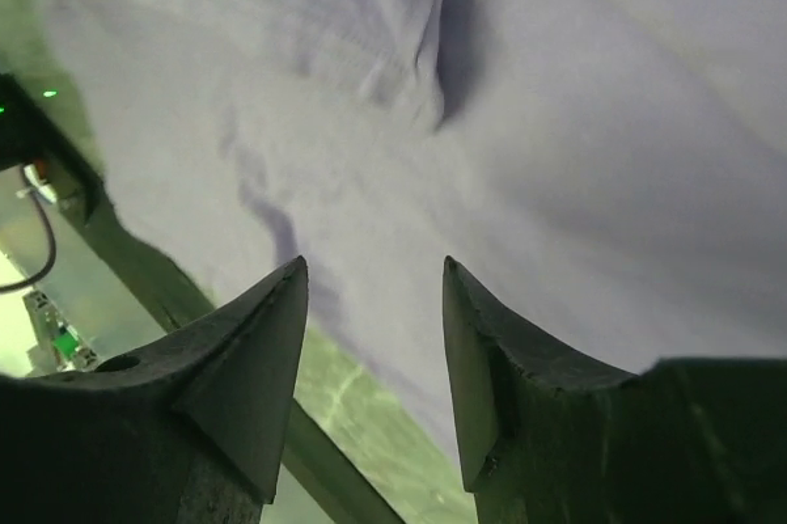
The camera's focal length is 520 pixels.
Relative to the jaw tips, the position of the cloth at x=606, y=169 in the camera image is higher.
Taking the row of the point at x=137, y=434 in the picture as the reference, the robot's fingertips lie above it.
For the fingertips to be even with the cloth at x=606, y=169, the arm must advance 2.3 cm.
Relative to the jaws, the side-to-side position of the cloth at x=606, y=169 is 6.7 cm to the right.
